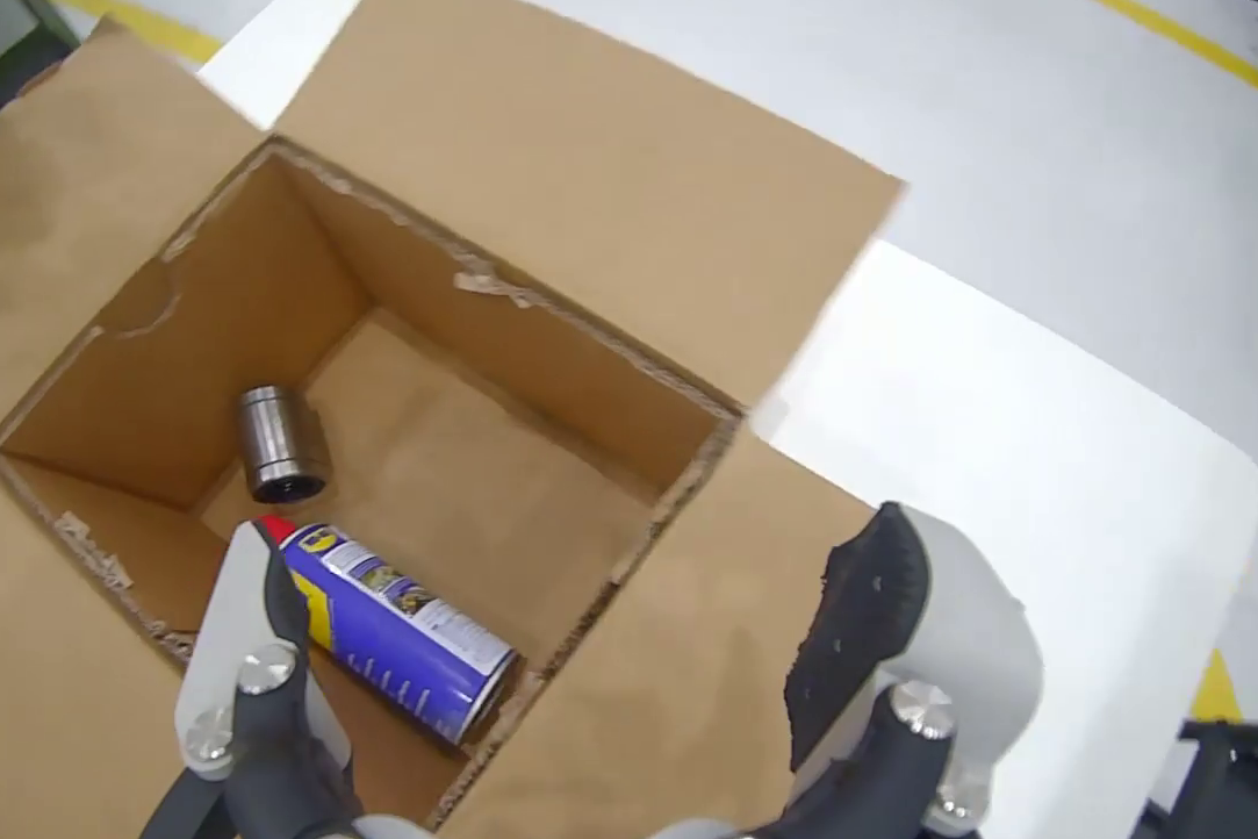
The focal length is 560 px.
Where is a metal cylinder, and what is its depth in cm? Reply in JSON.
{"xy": [286, 460], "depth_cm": 37.2}
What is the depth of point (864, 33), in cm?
133.1
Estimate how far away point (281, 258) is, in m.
0.357
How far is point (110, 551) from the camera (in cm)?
26.5
